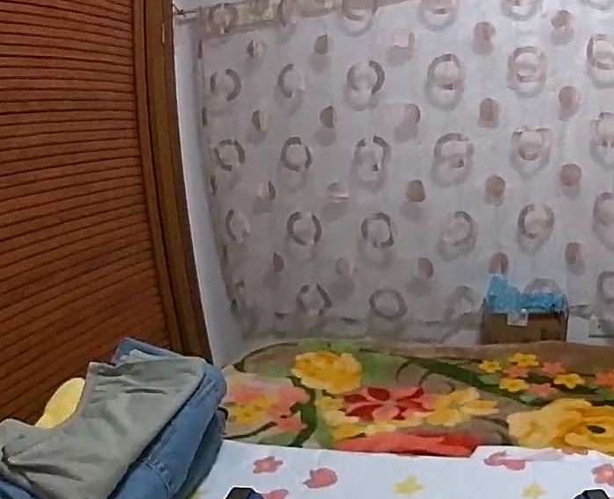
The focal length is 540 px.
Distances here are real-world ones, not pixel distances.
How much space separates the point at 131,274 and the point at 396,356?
74.9 cm

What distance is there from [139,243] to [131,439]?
0.99 meters

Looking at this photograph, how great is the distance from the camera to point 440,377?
1.34 metres

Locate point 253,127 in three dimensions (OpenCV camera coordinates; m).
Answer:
(-0.242, -0.529, 2.348)

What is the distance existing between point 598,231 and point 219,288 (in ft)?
5.42

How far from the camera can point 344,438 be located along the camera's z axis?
1.05m

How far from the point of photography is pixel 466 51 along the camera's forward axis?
2015 millimetres

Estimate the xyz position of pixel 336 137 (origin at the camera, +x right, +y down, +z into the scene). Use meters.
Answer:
(0.108, -0.461, 2.238)

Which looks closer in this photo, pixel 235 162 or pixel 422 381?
pixel 422 381

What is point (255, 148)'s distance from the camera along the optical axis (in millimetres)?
2359

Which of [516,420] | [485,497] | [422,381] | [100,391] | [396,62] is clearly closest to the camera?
[485,497]

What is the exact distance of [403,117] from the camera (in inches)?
84.19

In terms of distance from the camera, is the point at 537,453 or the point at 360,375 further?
the point at 360,375

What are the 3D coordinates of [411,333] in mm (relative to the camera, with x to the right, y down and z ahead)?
(436, 350, 2257)

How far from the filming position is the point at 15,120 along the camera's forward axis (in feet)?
3.25

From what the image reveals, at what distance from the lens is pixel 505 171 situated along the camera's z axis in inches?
80.01

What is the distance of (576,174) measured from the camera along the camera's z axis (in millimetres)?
1929

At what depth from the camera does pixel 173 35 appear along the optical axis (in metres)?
2.24

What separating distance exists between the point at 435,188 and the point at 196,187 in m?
1.04

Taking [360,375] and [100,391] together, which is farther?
[360,375]

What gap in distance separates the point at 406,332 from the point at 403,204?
0.54 m

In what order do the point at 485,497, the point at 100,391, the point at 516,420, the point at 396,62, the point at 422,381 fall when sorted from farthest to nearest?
the point at 396,62 → the point at 422,381 → the point at 516,420 → the point at 100,391 → the point at 485,497

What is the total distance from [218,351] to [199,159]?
0.88 metres
